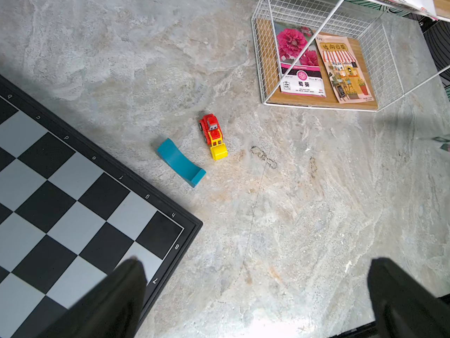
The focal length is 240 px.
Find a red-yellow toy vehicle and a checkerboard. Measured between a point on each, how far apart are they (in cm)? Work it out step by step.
Red-yellow toy vehicle: pixel (208, 124), depth ~ 38.3 cm
Checkerboard: pixel (38, 212), depth ~ 26.4 cm
Difference across the image ~ 19.3 cm
Depth difference = 38.3 - 26.4 = 11.9 cm
Total distance = sqrt(difference across the image**2 + depth difference**2) = sqrt(19.3**2 + 11.9**2) = 22.7 cm
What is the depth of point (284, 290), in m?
0.373
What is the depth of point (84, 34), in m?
0.382
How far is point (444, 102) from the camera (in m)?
0.709
